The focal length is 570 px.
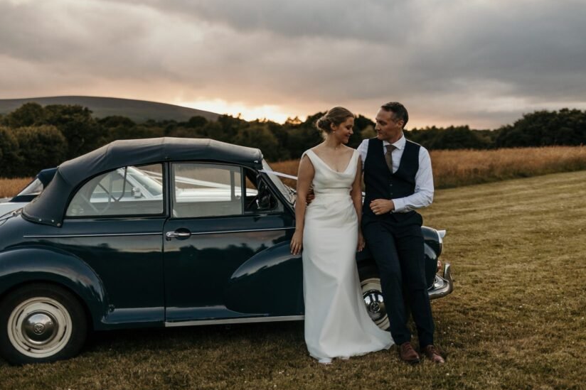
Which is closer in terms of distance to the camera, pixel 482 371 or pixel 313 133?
pixel 482 371

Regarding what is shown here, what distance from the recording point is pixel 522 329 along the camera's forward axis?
18.0ft

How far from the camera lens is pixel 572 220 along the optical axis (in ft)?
40.8

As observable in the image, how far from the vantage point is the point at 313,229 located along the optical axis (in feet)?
16.0

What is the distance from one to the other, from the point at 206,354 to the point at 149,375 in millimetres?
562

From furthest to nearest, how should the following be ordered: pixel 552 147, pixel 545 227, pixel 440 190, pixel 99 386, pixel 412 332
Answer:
pixel 552 147 > pixel 440 190 > pixel 545 227 > pixel 412 332 > pixel 99 386

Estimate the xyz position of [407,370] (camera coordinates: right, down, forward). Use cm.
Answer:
(91, 139, 451)

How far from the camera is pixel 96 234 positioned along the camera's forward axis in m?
4.88

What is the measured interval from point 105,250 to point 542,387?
3594 mm

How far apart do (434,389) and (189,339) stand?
2.41 metres

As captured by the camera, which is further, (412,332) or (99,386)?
(412,332)

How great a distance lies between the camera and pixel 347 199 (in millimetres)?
4962

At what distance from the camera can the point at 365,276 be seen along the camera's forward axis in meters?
5.13

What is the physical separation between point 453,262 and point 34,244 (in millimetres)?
6227

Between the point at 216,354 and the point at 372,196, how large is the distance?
193 centimetres

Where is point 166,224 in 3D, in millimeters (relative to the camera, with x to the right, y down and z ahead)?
(-1080, 247, 4942)

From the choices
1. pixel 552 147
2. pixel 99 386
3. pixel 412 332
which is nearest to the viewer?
pixel 99 386

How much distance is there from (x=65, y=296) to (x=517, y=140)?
79.8 m

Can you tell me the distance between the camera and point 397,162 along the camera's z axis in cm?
483

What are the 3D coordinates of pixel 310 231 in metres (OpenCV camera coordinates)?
(0.15, 0.31, 4.86)

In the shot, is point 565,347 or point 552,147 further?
point 552,147

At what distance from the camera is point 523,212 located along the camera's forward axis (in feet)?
46.6

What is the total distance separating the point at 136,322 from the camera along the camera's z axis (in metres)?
4.87
